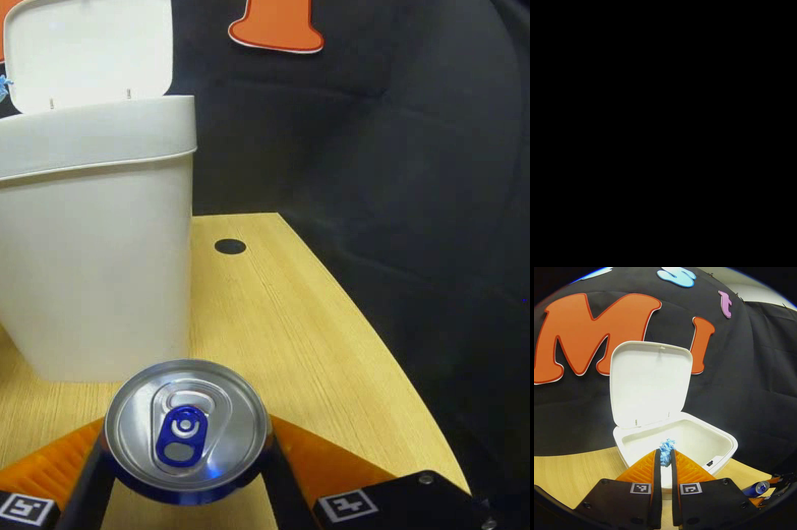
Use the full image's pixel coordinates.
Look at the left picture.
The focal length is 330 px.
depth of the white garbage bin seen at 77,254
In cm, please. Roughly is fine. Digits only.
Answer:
19
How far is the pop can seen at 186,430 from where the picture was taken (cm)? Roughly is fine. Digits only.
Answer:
10
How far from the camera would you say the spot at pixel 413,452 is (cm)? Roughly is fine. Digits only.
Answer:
26
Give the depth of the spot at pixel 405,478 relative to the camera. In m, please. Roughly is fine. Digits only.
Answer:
0.07
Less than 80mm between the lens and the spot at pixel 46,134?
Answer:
No.
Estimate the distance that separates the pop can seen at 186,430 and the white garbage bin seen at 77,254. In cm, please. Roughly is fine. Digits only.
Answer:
15
